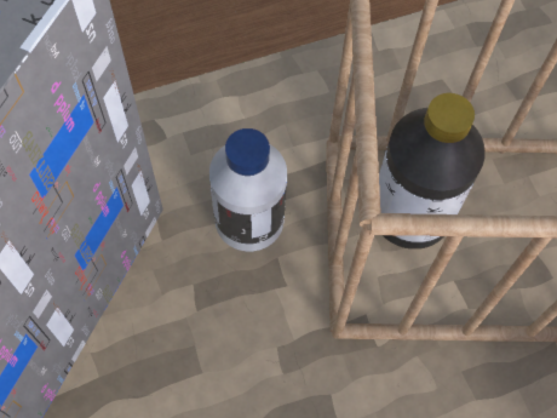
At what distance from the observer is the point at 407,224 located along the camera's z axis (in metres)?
0.411

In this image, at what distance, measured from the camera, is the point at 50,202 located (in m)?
0.438

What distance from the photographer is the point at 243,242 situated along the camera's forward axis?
610mm

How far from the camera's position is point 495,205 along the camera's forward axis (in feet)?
2.123

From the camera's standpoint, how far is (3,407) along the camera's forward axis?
49.2cm

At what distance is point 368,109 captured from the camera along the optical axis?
0.439 meters

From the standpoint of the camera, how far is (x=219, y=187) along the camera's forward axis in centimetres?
55.3

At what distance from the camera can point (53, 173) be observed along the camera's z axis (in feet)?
1.405

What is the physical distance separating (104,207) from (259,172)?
105 mm

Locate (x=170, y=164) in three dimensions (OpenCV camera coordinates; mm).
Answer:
(-90, -37, 657)

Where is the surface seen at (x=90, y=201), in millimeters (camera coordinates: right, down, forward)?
(-116, -5, 491)

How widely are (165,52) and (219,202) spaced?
3.200 feet

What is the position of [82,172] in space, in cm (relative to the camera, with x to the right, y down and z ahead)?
(-11.4, -2.1, 46.3)

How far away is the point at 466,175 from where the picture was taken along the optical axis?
21.03 inches
